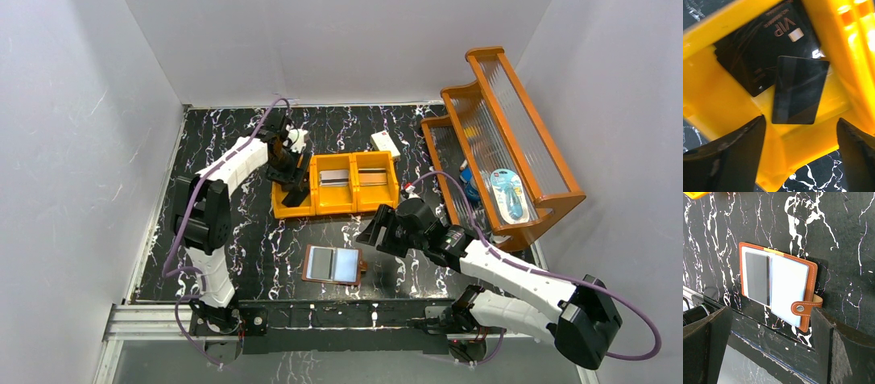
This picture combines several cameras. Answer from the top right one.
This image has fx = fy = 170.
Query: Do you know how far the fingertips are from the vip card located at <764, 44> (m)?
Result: 0.076 m
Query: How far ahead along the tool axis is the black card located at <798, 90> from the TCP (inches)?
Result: 1.8 in
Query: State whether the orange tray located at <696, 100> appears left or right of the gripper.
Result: left
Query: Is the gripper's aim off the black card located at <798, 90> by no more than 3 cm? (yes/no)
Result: yes
